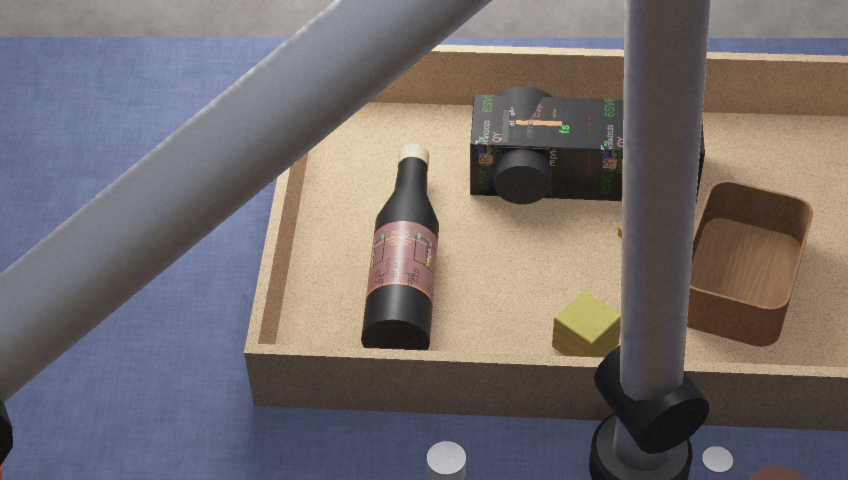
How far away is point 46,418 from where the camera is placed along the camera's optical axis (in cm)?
122.2

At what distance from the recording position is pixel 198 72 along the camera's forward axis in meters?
1.524

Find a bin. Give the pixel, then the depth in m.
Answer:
(746, 261), 1.319 m

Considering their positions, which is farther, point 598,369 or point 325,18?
point 598,369

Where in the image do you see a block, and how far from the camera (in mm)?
[586,328], 1219 mm

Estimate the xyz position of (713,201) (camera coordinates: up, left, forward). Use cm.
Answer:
(3.6, -27.3, 133.5)

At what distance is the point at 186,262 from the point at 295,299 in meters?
0.118

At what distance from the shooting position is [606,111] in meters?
1.363

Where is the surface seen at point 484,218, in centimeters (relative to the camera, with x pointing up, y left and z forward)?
(2.1, -5.8, 136.7)

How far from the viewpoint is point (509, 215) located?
136.9 cm

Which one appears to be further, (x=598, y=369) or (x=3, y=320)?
(x=598, y=369)

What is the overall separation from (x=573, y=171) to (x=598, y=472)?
0.328 m

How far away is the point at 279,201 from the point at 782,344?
1.538 feet

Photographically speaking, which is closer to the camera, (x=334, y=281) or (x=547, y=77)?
(x=334, y=281)

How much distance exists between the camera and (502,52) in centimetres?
142.1

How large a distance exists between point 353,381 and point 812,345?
0.410 m

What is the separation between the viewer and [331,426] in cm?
121.1

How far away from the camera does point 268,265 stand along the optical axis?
123.6 centimetres

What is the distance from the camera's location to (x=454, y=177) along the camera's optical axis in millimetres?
1405
